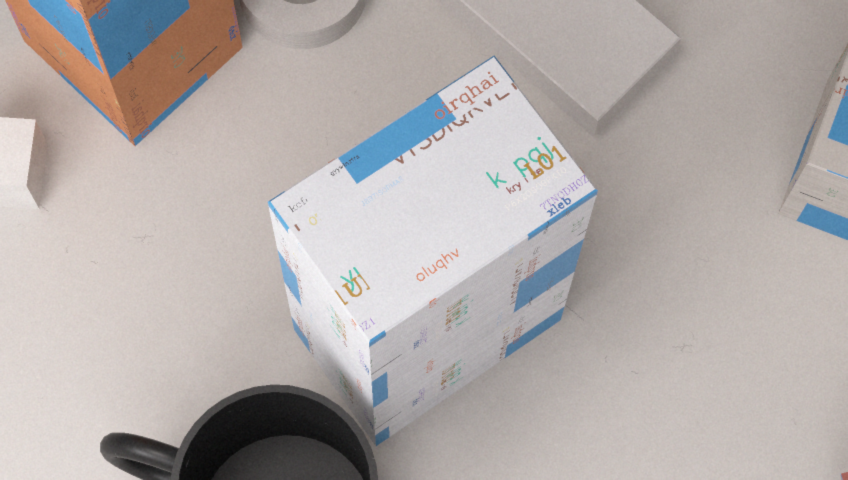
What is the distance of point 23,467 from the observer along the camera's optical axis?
2.700 feet

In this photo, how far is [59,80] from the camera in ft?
2.880

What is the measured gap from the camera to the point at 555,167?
2.241ft

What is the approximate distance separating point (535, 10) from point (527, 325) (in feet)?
0.494

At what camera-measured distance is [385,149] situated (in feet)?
2.246

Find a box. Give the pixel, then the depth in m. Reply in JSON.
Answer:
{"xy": [432, 248], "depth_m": 0.673}

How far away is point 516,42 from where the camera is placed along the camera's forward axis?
33.93 inches

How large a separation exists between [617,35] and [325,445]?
22.4 cm

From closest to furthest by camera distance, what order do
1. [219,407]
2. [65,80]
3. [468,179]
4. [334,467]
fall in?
[468,179] < [219,407] < [334,467] < [65,80]

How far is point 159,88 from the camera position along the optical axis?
84.1 centimetres

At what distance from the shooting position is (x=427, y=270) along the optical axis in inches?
26.41

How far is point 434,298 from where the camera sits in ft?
2.192

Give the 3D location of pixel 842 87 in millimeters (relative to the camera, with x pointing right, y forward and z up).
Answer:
(175, 809, 64)

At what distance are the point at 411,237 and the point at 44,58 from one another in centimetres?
27.4

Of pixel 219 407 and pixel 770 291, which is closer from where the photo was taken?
pixel 219 407

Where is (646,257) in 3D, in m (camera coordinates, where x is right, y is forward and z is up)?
(0.098, 0.854, -0.008)

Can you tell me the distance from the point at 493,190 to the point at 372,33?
22.5 centimetres

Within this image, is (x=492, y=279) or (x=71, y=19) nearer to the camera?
(x=492, y=279)
